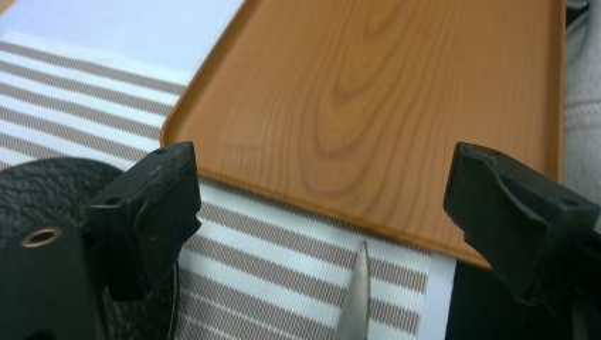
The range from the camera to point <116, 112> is 26.1 centimetres.
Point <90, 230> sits 6.6 centimetres from the camera.
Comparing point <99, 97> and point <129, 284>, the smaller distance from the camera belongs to point <129, 284>.
